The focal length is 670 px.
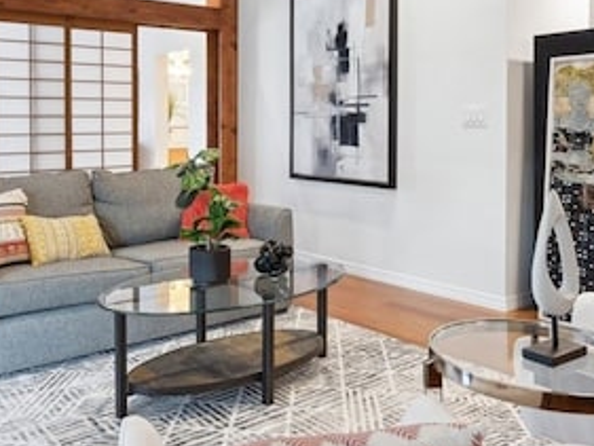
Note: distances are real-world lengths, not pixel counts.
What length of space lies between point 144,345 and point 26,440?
41.8 inches

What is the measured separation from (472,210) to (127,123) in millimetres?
3128

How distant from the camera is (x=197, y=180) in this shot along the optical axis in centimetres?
305

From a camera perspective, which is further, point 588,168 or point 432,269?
point 432,269

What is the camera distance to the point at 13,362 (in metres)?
3.02

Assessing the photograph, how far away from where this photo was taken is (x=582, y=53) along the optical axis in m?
4.00

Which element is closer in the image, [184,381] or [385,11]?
[184,381]

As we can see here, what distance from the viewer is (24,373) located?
3077 millimetres

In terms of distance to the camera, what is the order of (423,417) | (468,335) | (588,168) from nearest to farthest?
(423,417) → (468,335) → (588,168)

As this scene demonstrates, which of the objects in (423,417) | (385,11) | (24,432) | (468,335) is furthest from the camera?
(385,11)

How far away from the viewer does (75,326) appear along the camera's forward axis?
126 inches

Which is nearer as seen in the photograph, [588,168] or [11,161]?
[588,168]

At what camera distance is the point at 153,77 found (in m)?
7.39

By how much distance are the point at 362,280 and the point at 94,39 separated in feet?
9.71

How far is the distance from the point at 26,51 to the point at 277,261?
3.27 metres

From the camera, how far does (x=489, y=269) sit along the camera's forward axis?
14.6 ft

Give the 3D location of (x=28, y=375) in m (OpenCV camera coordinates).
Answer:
(-1.24, 0.69, 3.06)

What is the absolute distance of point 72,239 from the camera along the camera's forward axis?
136 inches

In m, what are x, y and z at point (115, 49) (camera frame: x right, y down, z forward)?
(-1.60, -1.52, 5.64)

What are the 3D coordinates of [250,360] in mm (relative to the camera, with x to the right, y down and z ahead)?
(-218, 596, 3061)

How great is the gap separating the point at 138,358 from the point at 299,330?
827 mm

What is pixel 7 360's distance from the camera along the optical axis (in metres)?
3.00

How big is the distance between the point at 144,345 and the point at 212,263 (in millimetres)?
762
